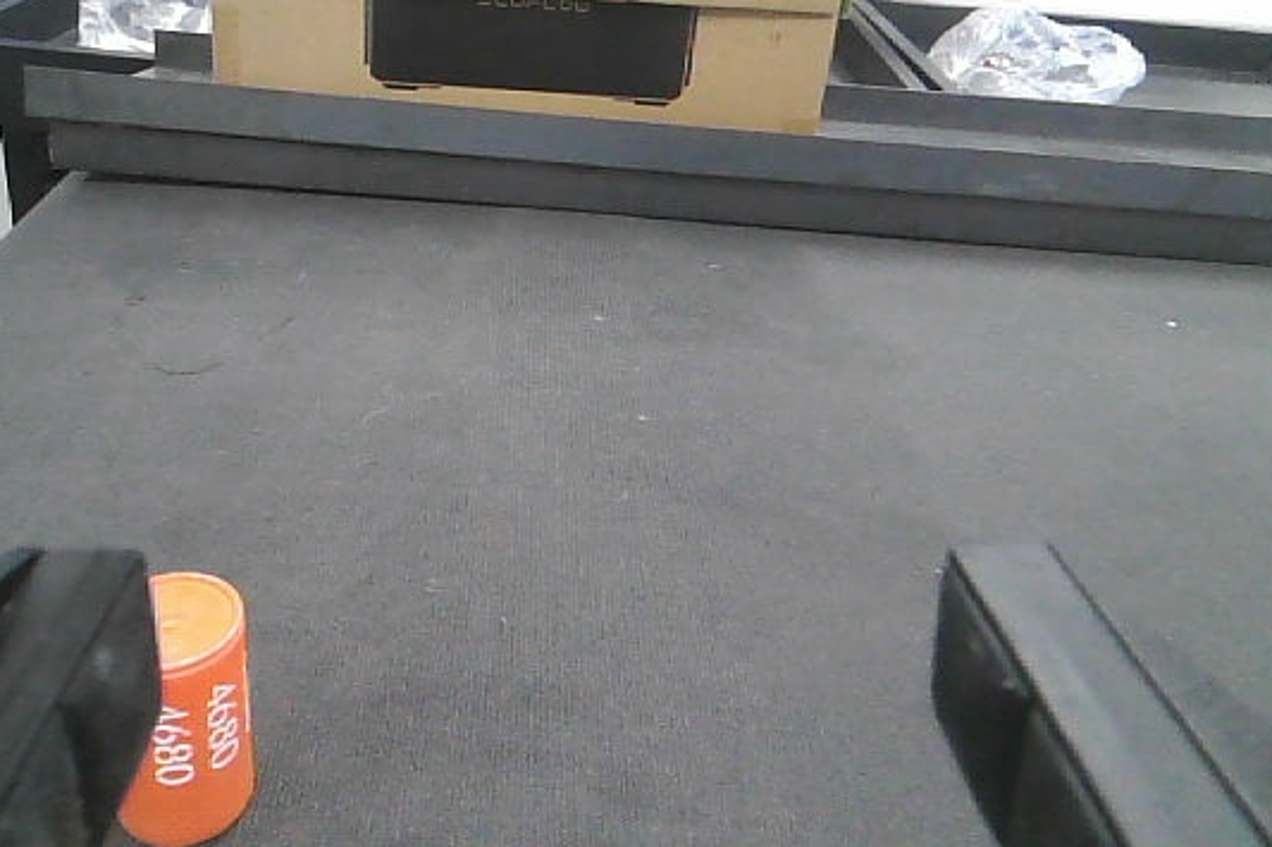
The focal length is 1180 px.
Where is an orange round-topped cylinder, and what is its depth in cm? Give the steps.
Location: (194, 786)
Edge pixels: (181, 844), (217, 577)
Size in the image = √((217 - 181)² + (844 - 577)²) = 269 px
Physical size ≈ 8.8 cm
Depth = focal length · physical size / size in the image = 1180 · 8.8 / 269 = 38.6 cm
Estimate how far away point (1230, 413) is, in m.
0.722
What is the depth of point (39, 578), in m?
0.104
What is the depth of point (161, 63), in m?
1.106
